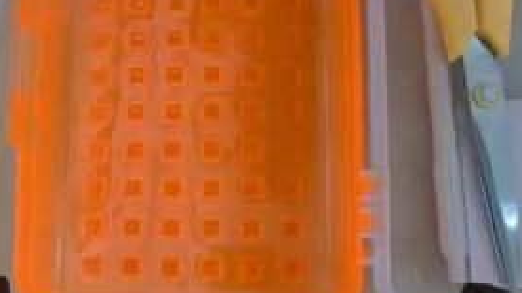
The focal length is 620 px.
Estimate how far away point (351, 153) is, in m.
0.242
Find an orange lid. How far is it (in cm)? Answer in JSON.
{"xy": [193, 84], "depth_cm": 27.7}
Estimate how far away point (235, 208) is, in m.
0.266
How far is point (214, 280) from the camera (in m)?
0.261
